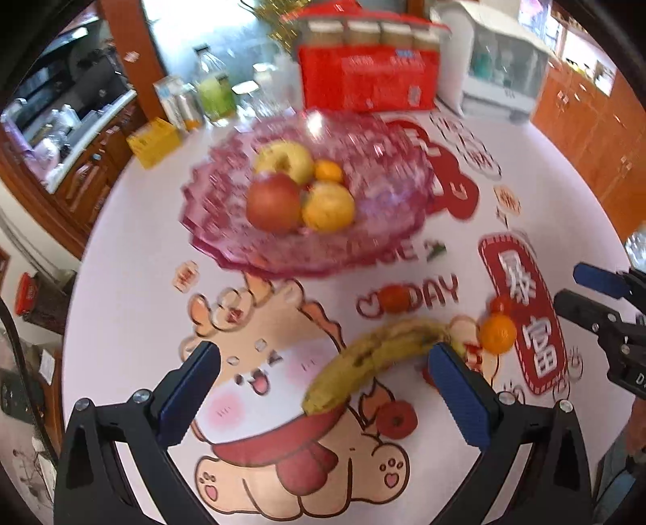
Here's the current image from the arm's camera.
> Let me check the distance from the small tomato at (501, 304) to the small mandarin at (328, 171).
9.9 inches.
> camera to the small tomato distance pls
8.0 inches.
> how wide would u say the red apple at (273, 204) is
2.3 inches.
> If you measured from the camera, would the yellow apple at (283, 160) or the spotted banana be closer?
The spotted banana.
